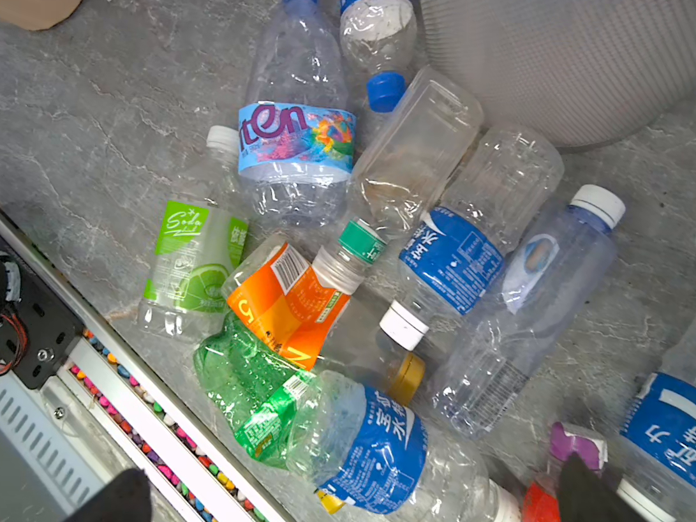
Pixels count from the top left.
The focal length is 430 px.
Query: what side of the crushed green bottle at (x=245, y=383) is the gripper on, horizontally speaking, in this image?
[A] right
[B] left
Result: A
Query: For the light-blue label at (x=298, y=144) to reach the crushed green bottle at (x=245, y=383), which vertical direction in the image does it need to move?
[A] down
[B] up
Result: A
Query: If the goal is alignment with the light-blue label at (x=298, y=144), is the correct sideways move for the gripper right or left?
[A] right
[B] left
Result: B
